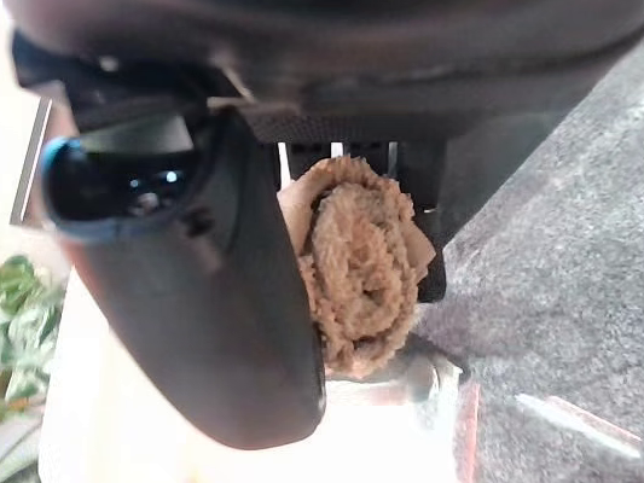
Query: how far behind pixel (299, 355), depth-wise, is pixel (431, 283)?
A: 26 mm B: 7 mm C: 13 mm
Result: A
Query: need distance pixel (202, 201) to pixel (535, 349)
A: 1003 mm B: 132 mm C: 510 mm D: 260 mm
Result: C
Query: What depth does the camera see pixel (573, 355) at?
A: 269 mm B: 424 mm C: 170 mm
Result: B
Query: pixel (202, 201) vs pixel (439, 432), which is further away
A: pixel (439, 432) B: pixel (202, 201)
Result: A
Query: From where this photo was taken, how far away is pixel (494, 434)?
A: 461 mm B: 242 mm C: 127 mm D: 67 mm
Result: A
